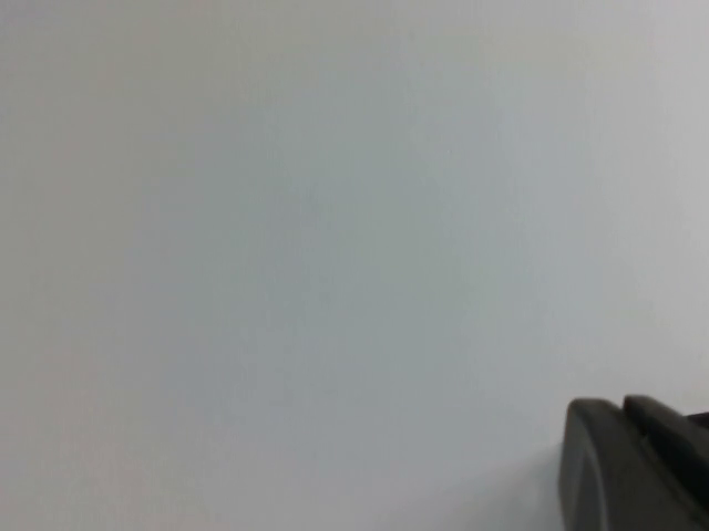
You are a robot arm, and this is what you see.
Question: Point (x=638, y=455) — depth? (Unit: centimeters)
Answer: 8.8

Question: How much is the distance from point (x=614, y=503) to point (x=637, y=460)? (Unit: centimeters)
Answer: 1.1

Question: If I'm looking through this camera, how far away is point (x=682, y=513)? (Unit: centimeters)
Answer: 7.4

